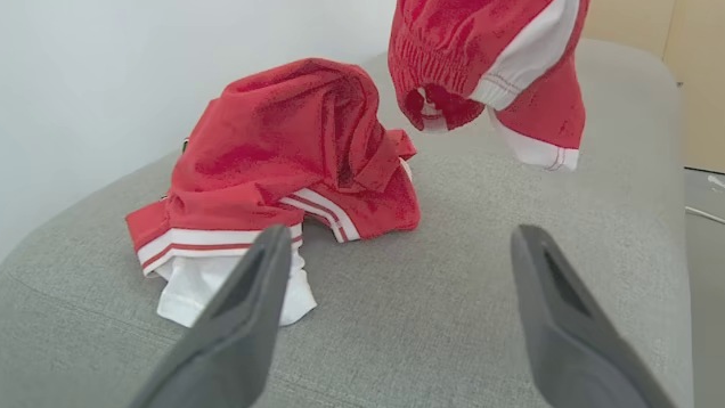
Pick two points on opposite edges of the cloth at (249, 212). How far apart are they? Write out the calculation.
Actual size ~ 19.0 cm
Endpoints: (166, 279), (377, 112)
Size in the image = sqrt((377 - 166)**2 + (279 - 112)**2) = 269 px
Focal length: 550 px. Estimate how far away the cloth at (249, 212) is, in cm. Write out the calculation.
Depth = focal length * actual size / size in the image = 550 * 19.0 / 269 = 38.8 cm
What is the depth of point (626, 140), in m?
0.654
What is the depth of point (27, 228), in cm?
58.8
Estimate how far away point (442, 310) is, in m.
0.374
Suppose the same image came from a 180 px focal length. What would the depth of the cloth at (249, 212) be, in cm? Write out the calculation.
Depth = focal length * actual size / size in the image = 180 * 19.0 / 269 = 12.7 cm
